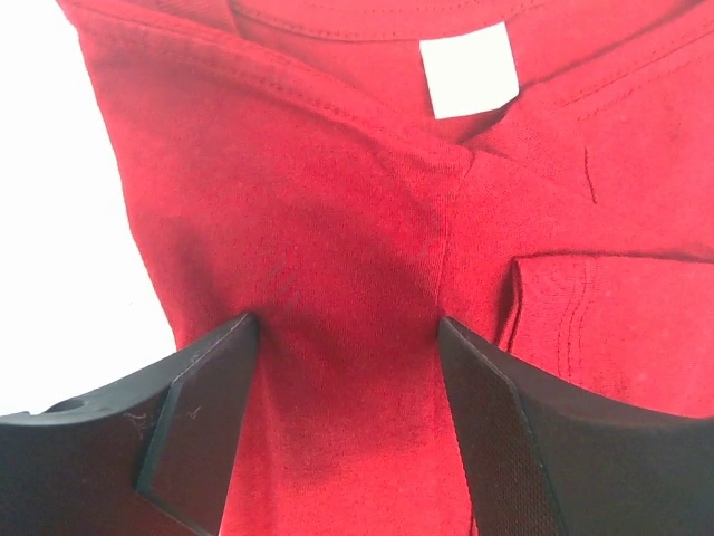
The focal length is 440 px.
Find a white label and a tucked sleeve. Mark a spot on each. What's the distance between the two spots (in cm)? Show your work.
White label: pixel (470, 73), depth ≈ 13.6 cm
Tucked sleeve: pixel (608, 323), depth ≈ 15.4 cm
Offset across the image ≈ 9.7 cm
Depth offset = 15.4 - 13.6 = 1.8 cm
Distance = √(offset across the image² + depth offset²) = √(9.7² + 1.8²) = 9.9 cm
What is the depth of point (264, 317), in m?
0.145
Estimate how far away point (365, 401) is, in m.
0.151
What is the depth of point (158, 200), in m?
0.136
